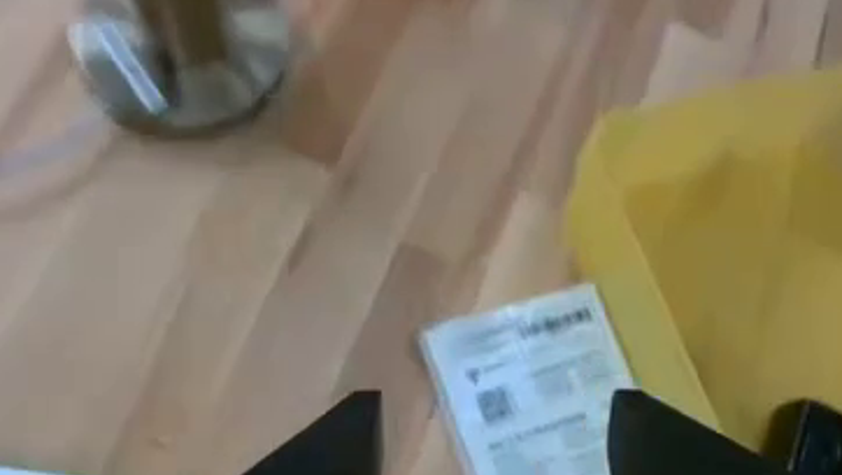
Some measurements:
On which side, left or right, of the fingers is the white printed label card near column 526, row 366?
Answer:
That's right.
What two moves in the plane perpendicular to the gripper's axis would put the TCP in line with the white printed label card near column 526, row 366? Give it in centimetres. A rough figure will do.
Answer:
It's 3 centimetres right and 9 centimetres down.
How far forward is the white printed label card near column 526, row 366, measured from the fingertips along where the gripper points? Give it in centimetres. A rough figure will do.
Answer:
Estimated 21 centimetres.
